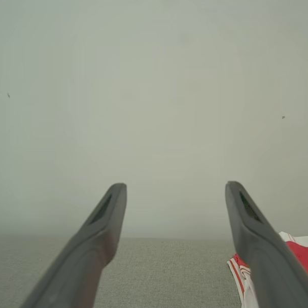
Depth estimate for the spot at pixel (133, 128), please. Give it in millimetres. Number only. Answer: 533
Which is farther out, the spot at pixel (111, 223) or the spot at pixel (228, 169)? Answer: spot at pixel (228, 169)
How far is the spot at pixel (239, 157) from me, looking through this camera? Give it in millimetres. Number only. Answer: 516
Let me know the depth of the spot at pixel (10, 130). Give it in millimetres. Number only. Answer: 575
